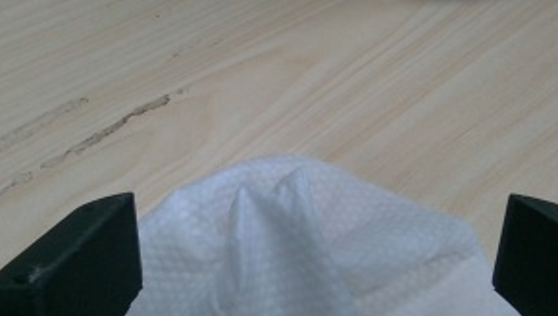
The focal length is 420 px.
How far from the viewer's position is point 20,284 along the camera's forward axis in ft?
0.20

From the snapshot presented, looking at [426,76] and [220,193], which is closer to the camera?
[220,193]

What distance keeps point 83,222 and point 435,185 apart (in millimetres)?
132

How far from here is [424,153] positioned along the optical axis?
0.574 feet

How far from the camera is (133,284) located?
94 mm

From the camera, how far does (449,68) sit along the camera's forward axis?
20.4 cm

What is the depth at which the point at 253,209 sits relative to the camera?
129 mm

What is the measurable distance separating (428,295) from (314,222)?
2.11 inches

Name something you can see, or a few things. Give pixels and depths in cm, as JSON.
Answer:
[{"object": "tissue", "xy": [287, 291], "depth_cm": 12.0}]

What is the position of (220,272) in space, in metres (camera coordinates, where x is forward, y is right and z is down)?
(0.130, -0.018, 0.036)

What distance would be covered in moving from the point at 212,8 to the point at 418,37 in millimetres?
110

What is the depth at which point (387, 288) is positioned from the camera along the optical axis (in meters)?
0.14

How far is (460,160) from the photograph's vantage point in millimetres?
172

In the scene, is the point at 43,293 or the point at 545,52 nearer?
the point at 43,293

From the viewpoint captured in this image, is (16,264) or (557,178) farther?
(557,178)

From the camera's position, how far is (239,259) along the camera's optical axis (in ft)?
0.41

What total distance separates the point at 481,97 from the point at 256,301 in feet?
0.47

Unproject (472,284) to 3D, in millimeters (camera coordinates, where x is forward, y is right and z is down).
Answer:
(142, 67, 44)
